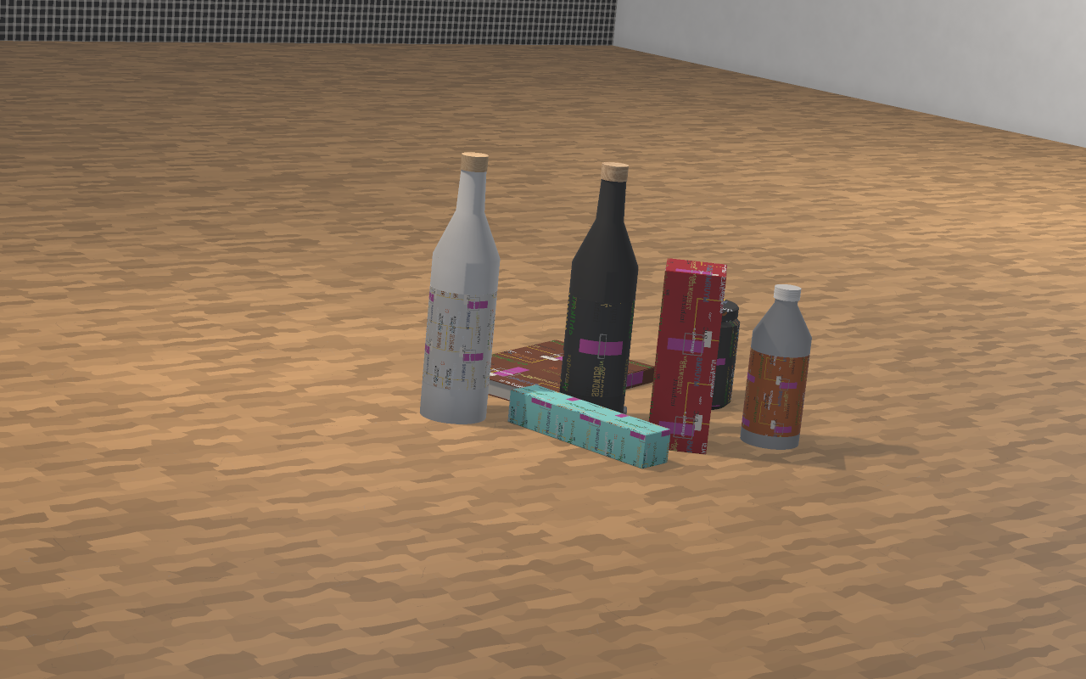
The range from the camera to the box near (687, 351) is 238 cm.
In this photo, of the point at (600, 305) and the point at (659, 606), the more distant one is the point at (600, 305).
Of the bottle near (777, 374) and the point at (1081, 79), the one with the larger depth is the point at (1081, 79).
